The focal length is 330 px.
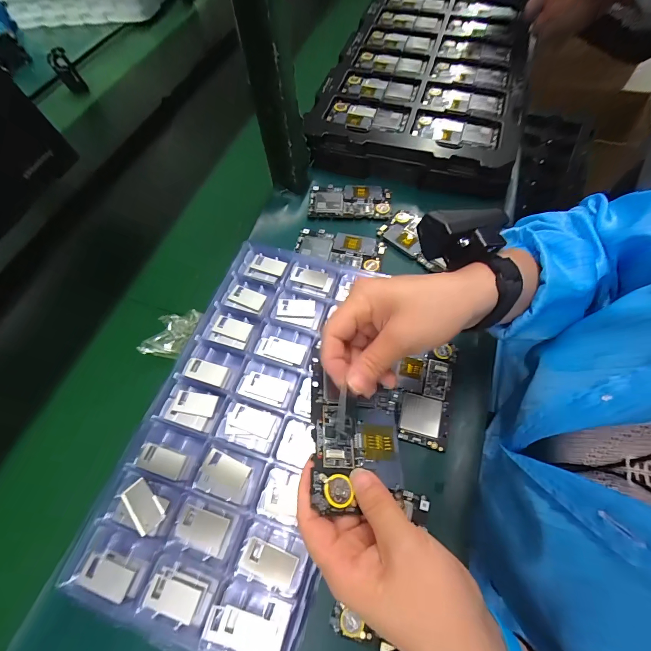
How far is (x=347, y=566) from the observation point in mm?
183

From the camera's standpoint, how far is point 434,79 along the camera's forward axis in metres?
0.579

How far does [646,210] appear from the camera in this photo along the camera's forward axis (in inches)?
9.54

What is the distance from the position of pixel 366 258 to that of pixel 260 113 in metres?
0.229

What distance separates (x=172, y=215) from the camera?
0.951 meters

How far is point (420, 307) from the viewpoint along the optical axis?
8.34 inches

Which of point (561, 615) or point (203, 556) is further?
point (203, 556)

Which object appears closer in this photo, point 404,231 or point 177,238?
point 404,231

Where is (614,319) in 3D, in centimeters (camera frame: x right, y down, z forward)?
(20.3, -0.4, 22.9)

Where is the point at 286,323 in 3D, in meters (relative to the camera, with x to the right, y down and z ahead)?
(-0.045, -0.003, 0.381)

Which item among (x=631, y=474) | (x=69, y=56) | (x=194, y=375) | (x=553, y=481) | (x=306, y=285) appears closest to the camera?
(x=631, y=474)

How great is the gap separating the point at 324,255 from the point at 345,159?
17.7 cm

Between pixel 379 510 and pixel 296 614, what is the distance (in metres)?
0.143

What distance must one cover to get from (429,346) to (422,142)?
0.405m

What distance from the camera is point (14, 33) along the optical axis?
0.968 meters

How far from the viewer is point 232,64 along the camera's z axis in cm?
55.7

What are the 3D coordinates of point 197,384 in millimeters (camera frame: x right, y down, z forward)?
(-136, 63, 348)

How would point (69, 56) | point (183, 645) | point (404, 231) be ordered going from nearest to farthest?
point (183, 645) → point (404, 231) → point (69, 56)

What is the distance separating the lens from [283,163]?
0.471 m

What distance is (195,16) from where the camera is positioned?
31.45 inches

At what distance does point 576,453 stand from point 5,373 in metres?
1.032

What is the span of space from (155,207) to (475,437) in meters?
0.960

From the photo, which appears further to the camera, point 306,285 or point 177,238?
point 177,238
